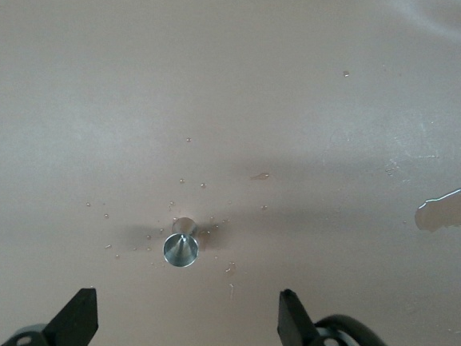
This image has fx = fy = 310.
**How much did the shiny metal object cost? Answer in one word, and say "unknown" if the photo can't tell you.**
Unknown

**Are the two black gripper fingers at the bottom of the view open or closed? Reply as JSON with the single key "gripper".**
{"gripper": "open"}

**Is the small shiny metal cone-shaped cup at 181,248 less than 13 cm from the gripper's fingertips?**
no

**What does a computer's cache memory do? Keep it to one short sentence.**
It keeps frequently used data close to the processor so it can be reached faster.

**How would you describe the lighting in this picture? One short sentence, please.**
The lighting is soft and rather dim, with faint shadows.

